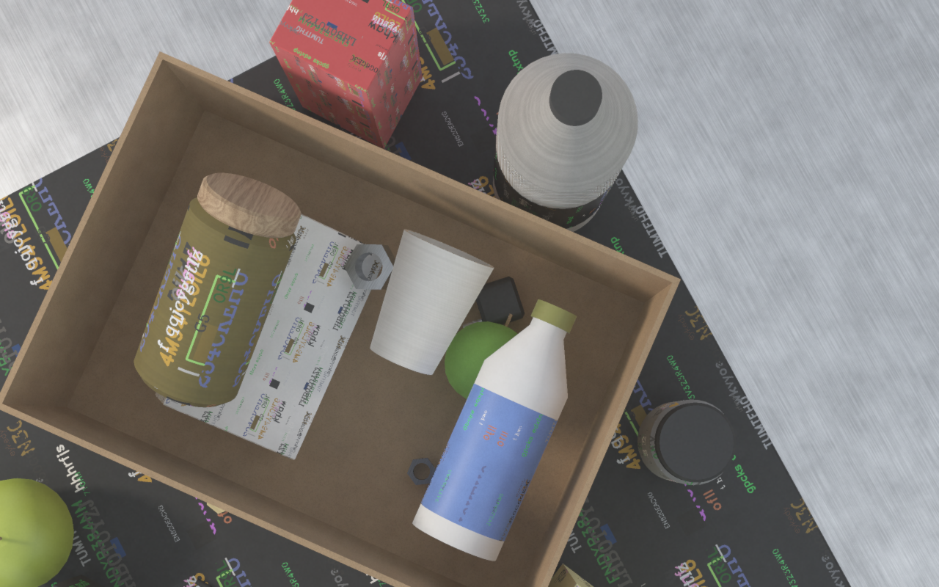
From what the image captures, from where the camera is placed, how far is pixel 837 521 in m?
2.010

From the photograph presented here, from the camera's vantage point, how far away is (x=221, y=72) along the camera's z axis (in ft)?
6.763

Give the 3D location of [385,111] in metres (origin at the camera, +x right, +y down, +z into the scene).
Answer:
(-0.061, -0.131, 1.130)

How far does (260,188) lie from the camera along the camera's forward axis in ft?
3.437

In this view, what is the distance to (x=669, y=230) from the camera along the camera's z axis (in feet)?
6.702

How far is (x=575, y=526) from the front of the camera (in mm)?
1193

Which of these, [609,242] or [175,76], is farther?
[609,242]

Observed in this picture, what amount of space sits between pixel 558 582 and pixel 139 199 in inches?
16.23

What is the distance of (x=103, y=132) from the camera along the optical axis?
205.4 centimetres

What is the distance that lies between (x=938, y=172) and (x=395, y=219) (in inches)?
42.45

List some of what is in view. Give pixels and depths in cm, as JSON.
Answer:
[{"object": "jar", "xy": [687, 442], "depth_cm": 108.9}, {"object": "box", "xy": [351, 62], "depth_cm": 101.5}]

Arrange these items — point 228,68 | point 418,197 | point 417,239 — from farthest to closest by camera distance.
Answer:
point 228,68
point 418,197
point 417,239

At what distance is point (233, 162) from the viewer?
1214mm

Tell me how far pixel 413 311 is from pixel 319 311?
8.5 cm

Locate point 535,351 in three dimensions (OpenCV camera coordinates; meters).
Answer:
(0.045, 0.040, 1.087)

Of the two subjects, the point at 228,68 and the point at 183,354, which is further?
the point at 228,68

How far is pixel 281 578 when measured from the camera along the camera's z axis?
118.9cm

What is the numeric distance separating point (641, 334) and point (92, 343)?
16.37 inches
